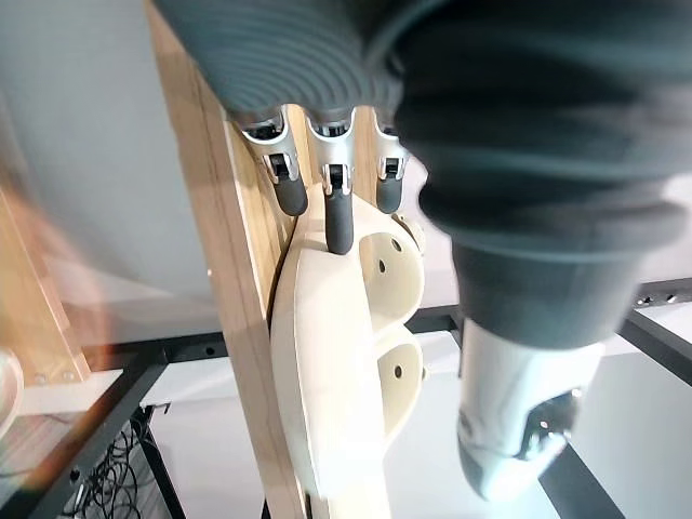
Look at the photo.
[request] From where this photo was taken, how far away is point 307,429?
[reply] approx. 8.5 cm
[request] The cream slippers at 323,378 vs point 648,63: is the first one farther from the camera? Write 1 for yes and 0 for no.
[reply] 1
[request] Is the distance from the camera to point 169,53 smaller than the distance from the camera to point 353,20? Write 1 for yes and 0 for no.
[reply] 0
